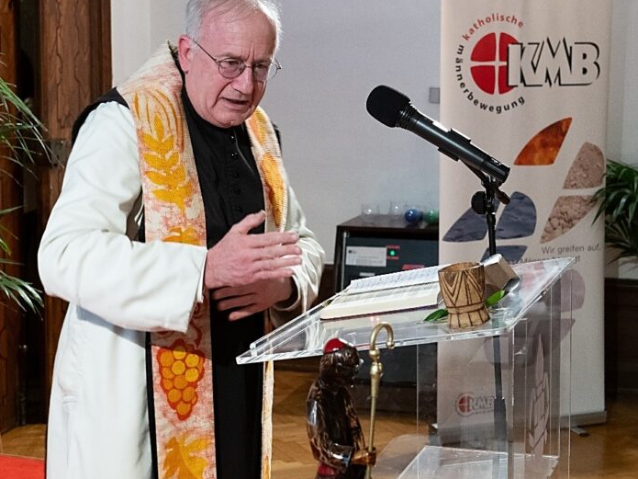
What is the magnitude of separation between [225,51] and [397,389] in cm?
71

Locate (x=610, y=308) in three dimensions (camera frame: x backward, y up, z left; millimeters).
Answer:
(-6083, -355, -1499)

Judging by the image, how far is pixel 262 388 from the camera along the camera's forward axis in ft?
8.15

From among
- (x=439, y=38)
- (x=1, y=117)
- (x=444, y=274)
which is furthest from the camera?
(x=439, y=38)

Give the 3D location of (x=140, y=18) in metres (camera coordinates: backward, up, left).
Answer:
(-6.71, 1.23, 0.99)

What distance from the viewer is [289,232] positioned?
6.97ft

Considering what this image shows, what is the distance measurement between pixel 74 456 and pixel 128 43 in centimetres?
455

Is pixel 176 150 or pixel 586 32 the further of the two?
pixel 586 32

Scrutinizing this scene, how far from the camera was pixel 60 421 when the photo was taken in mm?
2324

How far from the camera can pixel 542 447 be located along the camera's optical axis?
2.47 m

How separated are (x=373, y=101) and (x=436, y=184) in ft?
12.8

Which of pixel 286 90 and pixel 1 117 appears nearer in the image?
pixel 1 117

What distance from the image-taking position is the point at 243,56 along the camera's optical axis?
2258 mm

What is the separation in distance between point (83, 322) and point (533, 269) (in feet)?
3.25

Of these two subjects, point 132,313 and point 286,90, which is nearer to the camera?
point 132,313

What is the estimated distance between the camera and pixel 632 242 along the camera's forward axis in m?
5.59

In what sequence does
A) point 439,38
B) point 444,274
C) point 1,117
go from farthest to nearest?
point 439,38 > point 1,117 > point 444,274

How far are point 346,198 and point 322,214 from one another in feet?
0.60

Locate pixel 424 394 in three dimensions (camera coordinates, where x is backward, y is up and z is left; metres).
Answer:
(-2.17, -0.28, -0.19)

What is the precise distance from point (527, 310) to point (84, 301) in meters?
0.80

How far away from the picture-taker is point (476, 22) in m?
5.16

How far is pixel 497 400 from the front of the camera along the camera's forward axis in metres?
2.15

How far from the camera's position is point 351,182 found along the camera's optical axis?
658 cm
